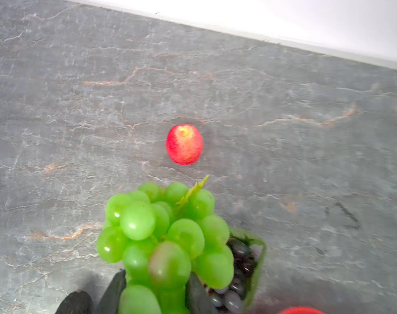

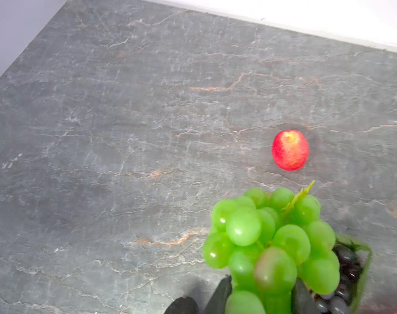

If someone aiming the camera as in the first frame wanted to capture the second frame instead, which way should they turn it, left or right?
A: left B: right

A

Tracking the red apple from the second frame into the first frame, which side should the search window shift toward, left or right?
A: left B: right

A

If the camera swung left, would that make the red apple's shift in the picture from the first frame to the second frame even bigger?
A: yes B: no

A

